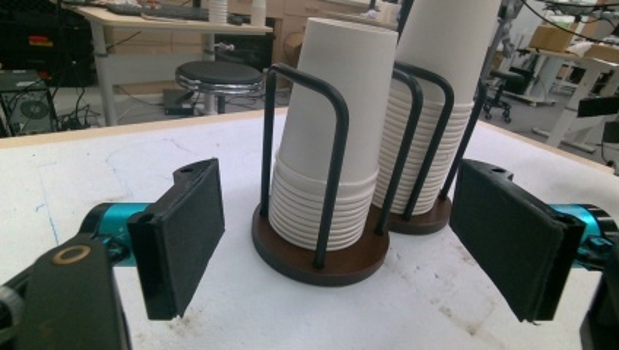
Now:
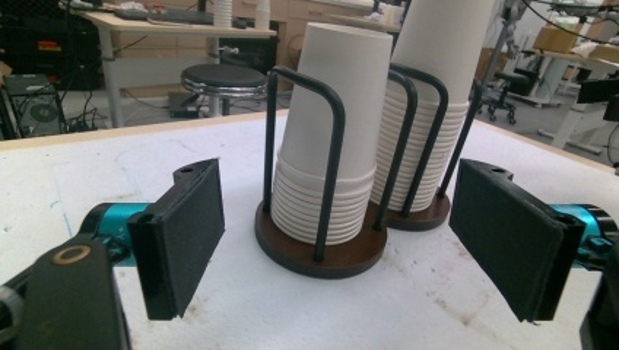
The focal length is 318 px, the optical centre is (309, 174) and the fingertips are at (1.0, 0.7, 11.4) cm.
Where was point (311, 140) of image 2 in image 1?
[312, 141]
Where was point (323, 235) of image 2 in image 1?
[324, 241]
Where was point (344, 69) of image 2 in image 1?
[346, 67]
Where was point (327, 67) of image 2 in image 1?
[329, 65]
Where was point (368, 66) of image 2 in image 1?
[372, 63]
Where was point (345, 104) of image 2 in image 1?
[348, 103]
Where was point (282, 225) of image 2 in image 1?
[280, 230]
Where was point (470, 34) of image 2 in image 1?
[477, 33]
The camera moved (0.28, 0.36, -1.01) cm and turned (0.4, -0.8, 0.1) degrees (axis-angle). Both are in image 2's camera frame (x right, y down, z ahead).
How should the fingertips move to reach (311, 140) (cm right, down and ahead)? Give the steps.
Same point in image 1: (312, 141)
Lens distortion: small
Without the rotation = (312, 141) rotated by (-0.4, 0.8, -0.1) degrees = (316, 143)
Disparity in x = 316 - 311 = 5 px, too small to triangulate
Depth by eye ~ 20.2 cm
Right of the camera = (x - centre x) * depth / focal length = (311 - 309) * 20.2 / 318 = 0.1 cm
Down from the camera = (y - centre y) * depth / focal length = (140 - 174) * 20.2 / 318 = -2.2 cm
Offset = (right, down, depth) - fingertips = (0.1, -2.2, 20.2) - (1.0, 0.7, 11.4) = (-0.9, -2.9, 8.8) cm
Would the fingertips close on that exact spot? no
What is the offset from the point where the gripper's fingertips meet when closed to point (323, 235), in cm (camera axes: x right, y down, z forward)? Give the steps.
Same point in image 1: (324, 241)
Lens distortion: small
Without the rotation = (324, 241) rotated by (-0.4, 0.8, -0.1) degrees = (329, 243)
Disparity in y = 243 - 235 = 8 px, too small to triangulate
Depth by eye ~ 20.8 cm
Right of the camera = (x - centre x) * depth / focal length = (323 - 309) * 20.8 / 318 = 0.9 cm
Down from the camera = (y - centre y) * depth / focal length = (235 - 174) * 20.8 / 318 = 4.0 cm
Offset = (right, down, depth) - fingertips = (0.9, 4.0, 20.8) - (1.0, 0.7, 11.4) = (-0.1, 3.3, 9.4) cm
Would the fingertips close on that exact spot? no
